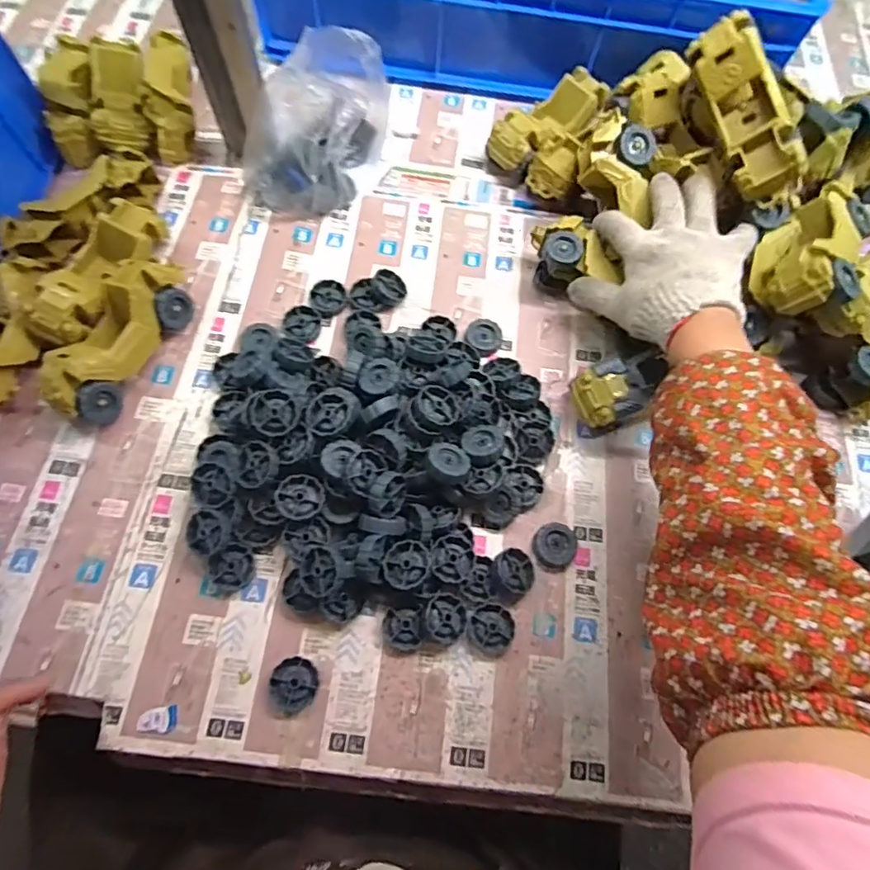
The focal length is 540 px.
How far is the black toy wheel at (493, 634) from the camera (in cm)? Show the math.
Endpoints: (490, 604), (490, 657)
Actual span: about 4.5 cm
Apparent span = 657 - 604 = 53 px
Distance from the camera = focal length * actual span / apparent span = 540 * 4.5 / 53 = 45.8 cm
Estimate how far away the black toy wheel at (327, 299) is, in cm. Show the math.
Endpoints: (308, 300), (347, 299)
Actual span: about 4.1 cm
Apparent span = sqrt((347 - 308)^2 + (300 - 299)^2) = 39 px
Distance from the camera = focal length * actual span / apparent span = 540 * 4.1 / 39 = 56.8 cm
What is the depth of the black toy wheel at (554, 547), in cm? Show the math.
Endpoints: (554, 522), (554, 572)
Actual span: about 4.5 cm
Apparent span = 572 - 522 = 50 px
Distance from the camera = focal length * actual span / apparent span = 540 * 4.5 / 50 = 48.6 cm
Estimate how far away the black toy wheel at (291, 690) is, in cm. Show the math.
Endpoints: (294, 656), (294, 716)
Actual span: about 4.8 cm
Apparent span = 716 - 656 = 60 px
Distance from the camera = focal length * actual span / apparent span = 540 * 4.8 / 60 = 43.2 cm
